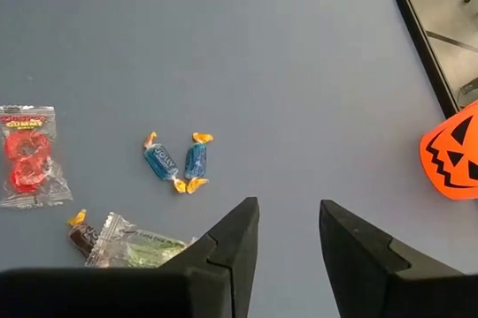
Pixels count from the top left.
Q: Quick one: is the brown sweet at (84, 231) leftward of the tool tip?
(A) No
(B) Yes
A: B
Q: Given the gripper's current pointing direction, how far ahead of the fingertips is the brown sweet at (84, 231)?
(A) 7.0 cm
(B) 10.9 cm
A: A
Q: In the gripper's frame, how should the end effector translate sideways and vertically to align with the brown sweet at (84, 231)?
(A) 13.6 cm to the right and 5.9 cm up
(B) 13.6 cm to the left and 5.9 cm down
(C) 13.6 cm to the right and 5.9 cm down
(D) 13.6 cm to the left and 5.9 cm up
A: B
